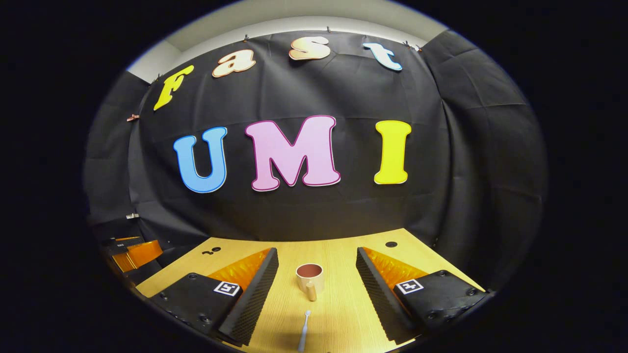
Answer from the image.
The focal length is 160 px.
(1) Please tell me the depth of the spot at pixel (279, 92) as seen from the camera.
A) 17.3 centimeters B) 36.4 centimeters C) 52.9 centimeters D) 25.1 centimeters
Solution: C
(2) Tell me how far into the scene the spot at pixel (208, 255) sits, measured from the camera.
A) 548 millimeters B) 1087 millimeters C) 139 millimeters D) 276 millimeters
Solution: A
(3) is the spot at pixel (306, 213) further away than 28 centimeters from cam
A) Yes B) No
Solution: A
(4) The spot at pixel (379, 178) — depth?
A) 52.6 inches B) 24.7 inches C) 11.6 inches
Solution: B
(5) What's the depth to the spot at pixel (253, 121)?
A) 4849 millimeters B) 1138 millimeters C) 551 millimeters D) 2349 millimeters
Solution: C
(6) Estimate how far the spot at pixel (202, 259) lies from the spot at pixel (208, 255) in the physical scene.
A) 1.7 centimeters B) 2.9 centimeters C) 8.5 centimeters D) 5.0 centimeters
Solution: D
